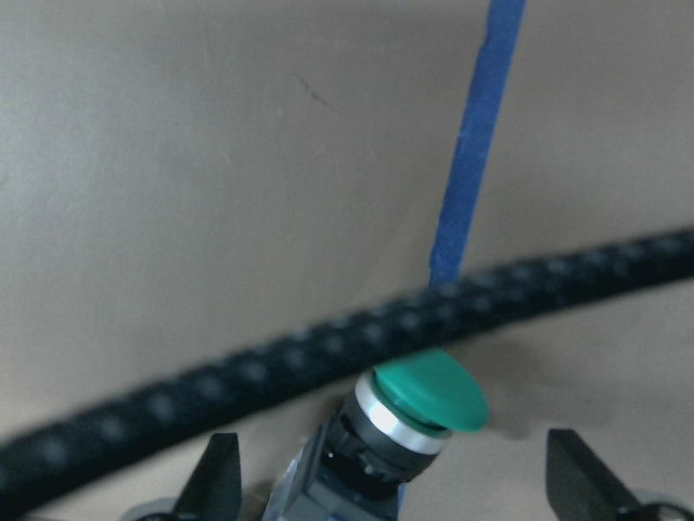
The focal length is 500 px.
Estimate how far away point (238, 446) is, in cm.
14.3
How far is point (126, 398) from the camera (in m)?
0.167
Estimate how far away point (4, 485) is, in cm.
14.8
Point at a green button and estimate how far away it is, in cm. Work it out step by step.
Pixel: (427, 388)
Endpoints: (418, 353), (442, 427)
Size in the image = √((442 - 418)² + (427 - 353)²) = 78 px
Physical size ≈ 2.1 cm
Distance = focal length · physical size / size in the image = 500 · 2.1 / 78 = 13.5 cm
